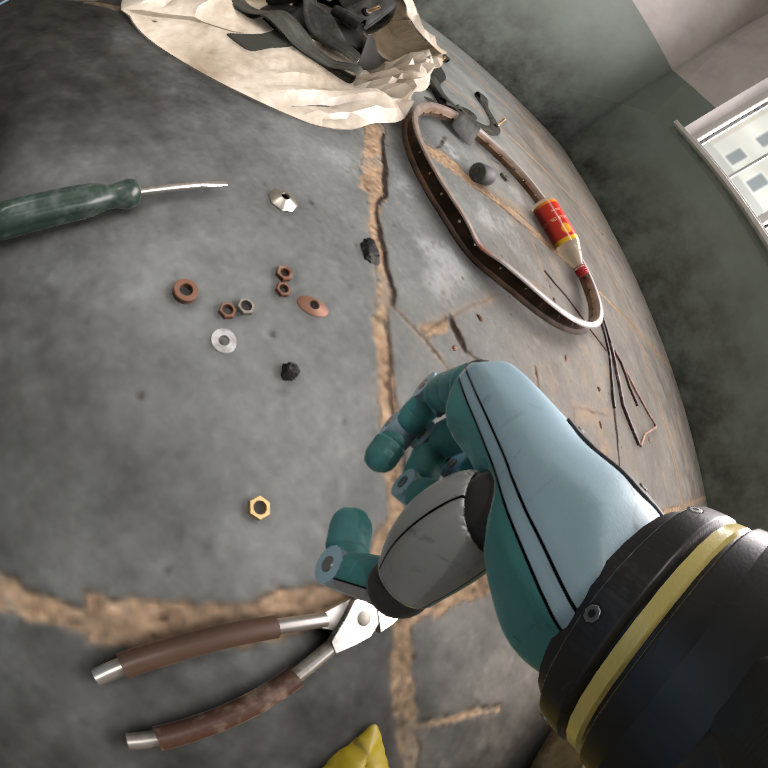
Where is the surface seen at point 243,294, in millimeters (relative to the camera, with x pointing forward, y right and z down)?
(257, -96, -61)

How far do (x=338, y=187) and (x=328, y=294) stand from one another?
0.144 metres

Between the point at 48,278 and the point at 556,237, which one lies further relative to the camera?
the point at 556,237

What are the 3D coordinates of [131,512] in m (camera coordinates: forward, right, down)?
(0.166, -0.127, 0.064)

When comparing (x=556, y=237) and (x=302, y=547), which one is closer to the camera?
(x=302, y=547)

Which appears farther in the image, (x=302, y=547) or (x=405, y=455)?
(x=405, y=455)

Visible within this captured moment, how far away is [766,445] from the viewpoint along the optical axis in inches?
42.49

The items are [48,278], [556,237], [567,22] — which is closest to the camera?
[48,278]

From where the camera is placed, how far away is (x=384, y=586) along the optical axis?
111 mm

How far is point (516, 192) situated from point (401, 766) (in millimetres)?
956

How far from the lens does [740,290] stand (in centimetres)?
124.7

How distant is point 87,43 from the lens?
0.723 feet

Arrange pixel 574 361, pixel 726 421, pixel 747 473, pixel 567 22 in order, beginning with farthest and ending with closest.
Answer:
pixel 567 22
pixel 726 421
pixel 747 473
pixel 574 361

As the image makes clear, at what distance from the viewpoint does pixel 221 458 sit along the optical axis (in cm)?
20.9

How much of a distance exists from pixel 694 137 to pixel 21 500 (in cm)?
278.1

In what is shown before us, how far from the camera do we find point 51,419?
0.501 feet

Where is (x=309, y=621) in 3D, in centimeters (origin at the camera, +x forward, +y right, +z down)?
(19.1, -4.1, 13.1)

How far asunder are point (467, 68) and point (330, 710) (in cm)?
195.5

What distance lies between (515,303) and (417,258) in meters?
0.190

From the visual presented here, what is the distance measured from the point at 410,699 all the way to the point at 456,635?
2.51 inches

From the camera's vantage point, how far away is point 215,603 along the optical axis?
0.571 feet

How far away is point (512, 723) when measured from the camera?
0.255 meters

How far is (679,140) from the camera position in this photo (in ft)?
4.896
